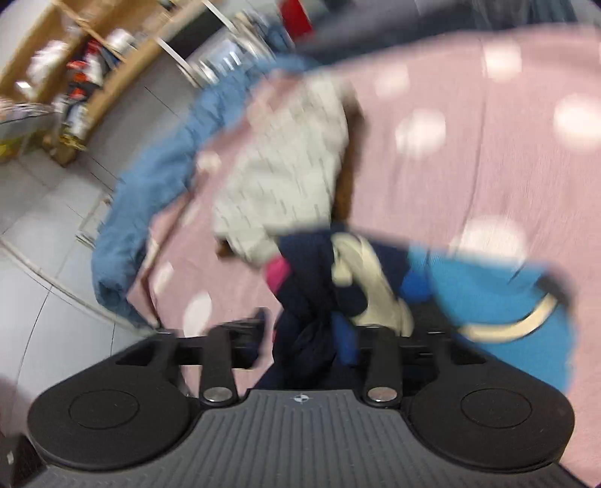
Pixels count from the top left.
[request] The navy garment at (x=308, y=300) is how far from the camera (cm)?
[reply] 14.4
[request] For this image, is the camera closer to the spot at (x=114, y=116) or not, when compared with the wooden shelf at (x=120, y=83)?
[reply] no
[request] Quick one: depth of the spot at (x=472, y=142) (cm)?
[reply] 23.4
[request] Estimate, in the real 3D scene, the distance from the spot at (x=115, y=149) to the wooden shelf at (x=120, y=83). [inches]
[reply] 18.7
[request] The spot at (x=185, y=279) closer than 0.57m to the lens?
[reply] yes
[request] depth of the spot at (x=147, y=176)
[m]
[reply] 0.661
